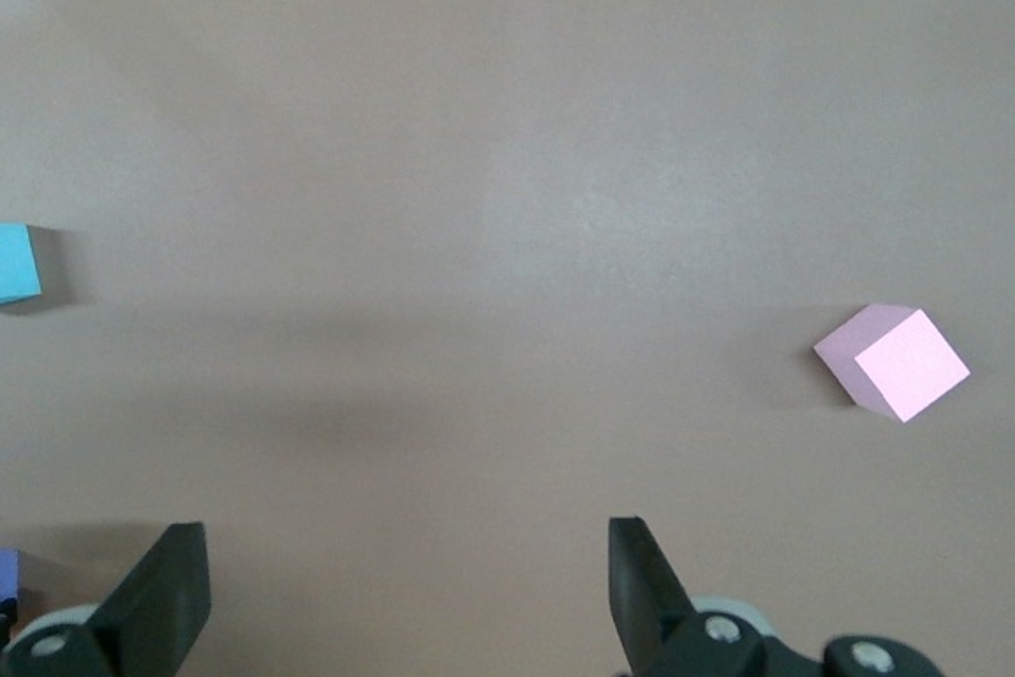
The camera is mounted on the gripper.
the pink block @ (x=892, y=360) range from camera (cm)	48.5
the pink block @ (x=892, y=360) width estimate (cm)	7.7
